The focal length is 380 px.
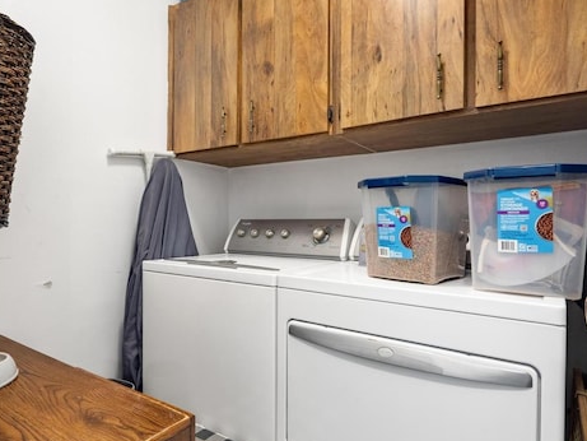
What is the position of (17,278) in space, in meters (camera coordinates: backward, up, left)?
(-1.23, -0.20, 0.97)

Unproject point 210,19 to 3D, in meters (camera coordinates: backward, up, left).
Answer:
(-1.67, 0.91, 0.38)

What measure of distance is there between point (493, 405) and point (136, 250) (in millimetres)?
1374

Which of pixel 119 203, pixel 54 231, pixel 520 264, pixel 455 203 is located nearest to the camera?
pixel 520 264

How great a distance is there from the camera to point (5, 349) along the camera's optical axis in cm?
98

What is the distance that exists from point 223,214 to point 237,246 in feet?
1.14

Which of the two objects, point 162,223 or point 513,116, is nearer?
point 513,116

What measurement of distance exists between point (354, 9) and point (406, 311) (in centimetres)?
103

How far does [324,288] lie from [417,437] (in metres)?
0.41

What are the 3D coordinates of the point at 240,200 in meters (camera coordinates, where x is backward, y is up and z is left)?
(-2.11, 0.11, 0.31)

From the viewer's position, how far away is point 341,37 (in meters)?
1.37

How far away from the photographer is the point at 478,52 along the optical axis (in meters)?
1.15

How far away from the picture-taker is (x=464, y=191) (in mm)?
1174

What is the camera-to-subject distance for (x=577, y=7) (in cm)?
103

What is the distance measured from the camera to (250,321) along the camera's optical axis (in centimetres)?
118

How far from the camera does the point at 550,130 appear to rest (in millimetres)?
1365

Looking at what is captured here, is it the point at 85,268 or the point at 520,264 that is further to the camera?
the point at 85,268

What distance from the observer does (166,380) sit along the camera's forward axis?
138 cm

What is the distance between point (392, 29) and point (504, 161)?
645 millimetres

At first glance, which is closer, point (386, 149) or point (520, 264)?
point (520, 264)

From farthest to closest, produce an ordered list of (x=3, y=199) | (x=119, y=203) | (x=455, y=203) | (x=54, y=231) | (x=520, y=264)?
1. (x=119, y=203)
2. (x=54, y=231)
3. (x=455, y=203)
4. (x=520, y=264)
5. (x=3, y=199)

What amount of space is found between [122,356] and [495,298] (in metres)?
1.44

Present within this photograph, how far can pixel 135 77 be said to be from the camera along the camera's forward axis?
1.64 metres
